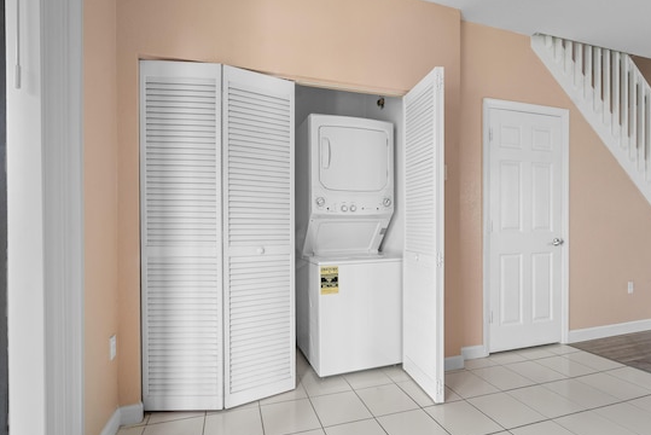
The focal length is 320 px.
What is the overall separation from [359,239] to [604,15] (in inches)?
109

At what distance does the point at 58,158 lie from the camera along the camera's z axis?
1251 mm

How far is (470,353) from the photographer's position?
2.76 m

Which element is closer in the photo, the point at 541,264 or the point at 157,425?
the point at 157,425

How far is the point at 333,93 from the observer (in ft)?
10.6

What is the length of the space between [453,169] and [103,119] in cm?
243

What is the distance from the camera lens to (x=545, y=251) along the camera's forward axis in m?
3.08

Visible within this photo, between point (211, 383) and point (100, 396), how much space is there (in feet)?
1.89

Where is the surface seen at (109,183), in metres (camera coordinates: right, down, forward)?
(-1.22, -0.19, 1.76)

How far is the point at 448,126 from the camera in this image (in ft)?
8.65

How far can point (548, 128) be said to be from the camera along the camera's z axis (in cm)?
312

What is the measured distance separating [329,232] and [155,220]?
1.28m

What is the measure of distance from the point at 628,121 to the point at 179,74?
14.9 feet

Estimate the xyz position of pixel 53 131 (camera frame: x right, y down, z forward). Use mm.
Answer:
(-1067, -336, 1225)

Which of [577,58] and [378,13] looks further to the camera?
[577,58]

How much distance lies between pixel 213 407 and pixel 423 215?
1853 mm

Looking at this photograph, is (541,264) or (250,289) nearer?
(250,289)

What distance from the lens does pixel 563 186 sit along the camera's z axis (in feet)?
10.4

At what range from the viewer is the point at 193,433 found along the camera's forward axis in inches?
68.5

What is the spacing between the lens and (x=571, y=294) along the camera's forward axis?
10.4ft

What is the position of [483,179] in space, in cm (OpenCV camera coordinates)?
(140, -33, 283)

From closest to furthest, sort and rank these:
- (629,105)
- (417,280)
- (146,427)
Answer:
(146,427) → (417,280) → (629,105)

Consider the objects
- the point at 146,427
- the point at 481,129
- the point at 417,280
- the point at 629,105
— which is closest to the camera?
the point at 146,427
